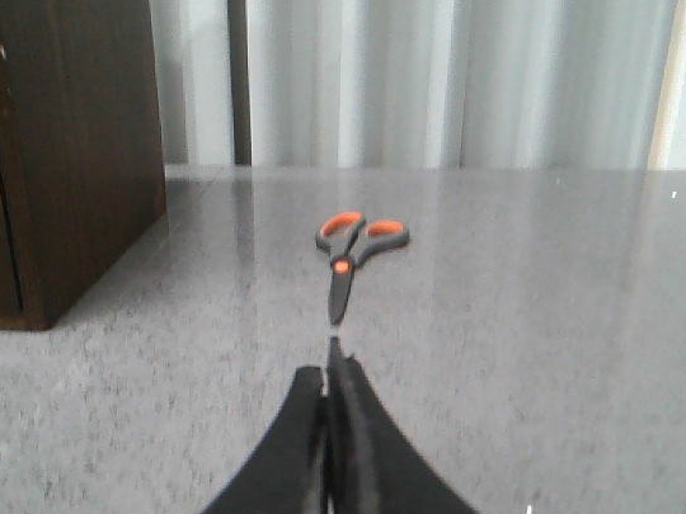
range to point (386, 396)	32 cm
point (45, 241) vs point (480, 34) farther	Point (480, 34)
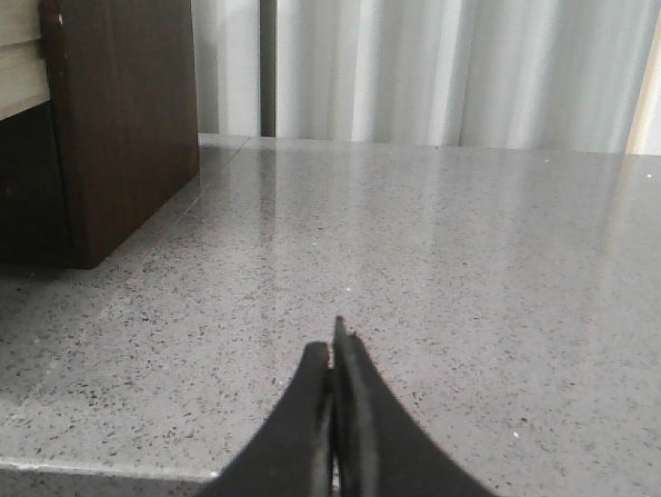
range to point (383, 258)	42 cm
